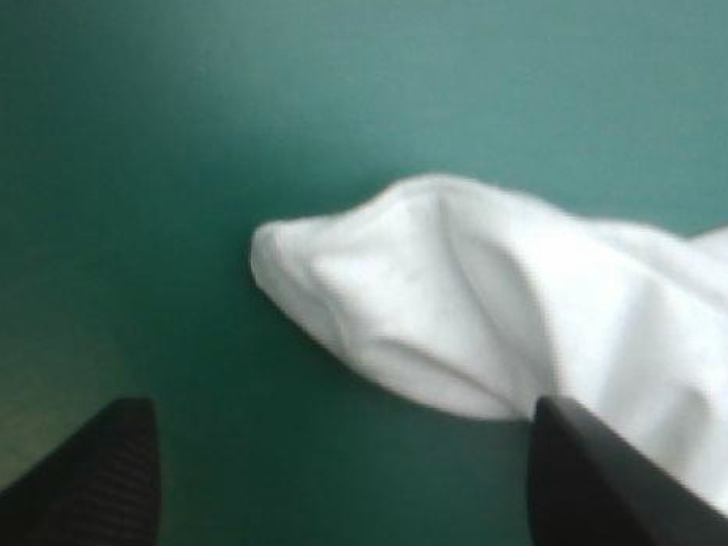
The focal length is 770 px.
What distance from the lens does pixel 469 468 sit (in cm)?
18.6

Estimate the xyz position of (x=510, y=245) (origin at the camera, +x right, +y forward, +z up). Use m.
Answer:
(0.028, 0.151, 0.005)

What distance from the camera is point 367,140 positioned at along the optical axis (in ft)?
0.574

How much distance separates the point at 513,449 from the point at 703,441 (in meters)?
0.044

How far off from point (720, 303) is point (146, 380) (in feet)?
0.413

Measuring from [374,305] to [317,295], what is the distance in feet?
0.041

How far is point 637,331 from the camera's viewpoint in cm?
15.6

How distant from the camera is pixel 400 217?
0.161 meters

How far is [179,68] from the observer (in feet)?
0.561

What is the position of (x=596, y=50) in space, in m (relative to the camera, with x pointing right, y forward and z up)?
(0.052, 0.175, 0.050)

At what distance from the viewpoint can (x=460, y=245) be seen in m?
0.158

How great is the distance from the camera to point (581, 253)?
0.154 m

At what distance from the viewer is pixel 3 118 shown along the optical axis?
17.1 centimetres

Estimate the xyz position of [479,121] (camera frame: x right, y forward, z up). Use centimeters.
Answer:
(2.6, 17.6, 3.4)

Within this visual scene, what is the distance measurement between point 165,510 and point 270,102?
3.86 inches

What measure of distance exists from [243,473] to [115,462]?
0.290ft

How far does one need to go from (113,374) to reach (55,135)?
0.056m

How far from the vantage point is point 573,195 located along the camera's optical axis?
17.9 cm
